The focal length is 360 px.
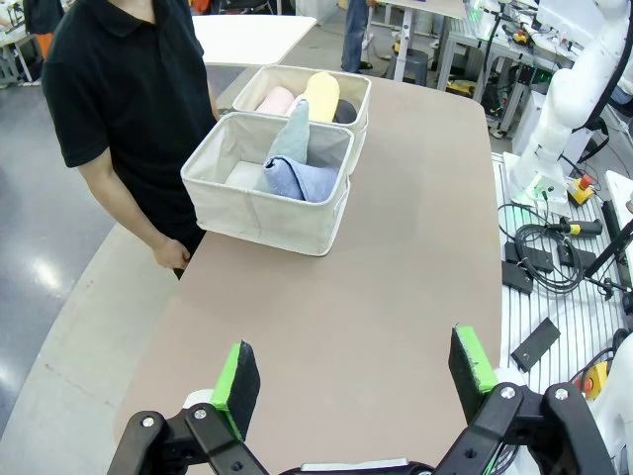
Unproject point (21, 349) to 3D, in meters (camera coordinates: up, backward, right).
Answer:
(-0.558, -1.337, -1.514)

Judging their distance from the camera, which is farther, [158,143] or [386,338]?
[158,143]

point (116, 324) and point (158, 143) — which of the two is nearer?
point (158, 143)

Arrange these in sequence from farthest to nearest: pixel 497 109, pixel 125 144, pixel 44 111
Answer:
pixel 44 111, pixel 497 109, pixel 125 144

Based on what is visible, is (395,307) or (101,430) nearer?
(395,307)

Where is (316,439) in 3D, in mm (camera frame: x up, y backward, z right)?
(-296, -479, 2)

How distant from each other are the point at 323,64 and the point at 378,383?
2.993 metres

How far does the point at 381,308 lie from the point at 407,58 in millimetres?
2073

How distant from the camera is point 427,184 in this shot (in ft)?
2.600

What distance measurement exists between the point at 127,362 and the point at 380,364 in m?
1.278

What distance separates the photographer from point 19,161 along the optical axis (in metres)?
2.164

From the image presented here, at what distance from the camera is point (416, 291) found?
0.632m

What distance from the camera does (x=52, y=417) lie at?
3.829 feet

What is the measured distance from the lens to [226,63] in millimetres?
1191

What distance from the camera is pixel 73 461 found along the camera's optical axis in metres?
1.066

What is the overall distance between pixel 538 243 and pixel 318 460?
81.6 centimetres

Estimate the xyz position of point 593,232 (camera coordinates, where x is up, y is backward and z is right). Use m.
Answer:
(0.029, -0.872, 0.865)

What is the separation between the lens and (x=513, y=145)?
227.2cm

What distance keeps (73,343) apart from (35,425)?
47.1 cm

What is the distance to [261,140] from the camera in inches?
29.98

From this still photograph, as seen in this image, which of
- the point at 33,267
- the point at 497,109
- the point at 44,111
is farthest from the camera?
the point at 44,111

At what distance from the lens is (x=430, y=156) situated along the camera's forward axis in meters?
0.853

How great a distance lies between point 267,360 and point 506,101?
2.444 m
